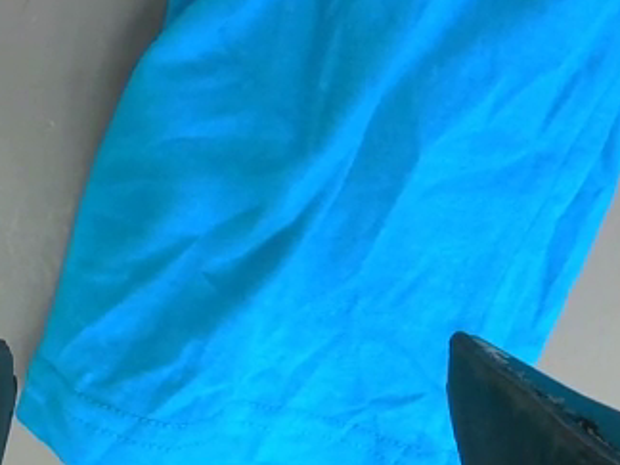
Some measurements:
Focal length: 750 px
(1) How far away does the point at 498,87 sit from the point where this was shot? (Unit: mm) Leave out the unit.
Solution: 204
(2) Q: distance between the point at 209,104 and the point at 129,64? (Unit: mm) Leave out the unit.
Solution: 27
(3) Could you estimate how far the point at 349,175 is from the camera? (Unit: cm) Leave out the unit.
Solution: 20.8
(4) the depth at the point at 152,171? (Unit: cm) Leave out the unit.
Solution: 18.5
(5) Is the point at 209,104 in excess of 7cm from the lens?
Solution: Yes
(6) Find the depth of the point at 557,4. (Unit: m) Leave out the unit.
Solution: 0.196
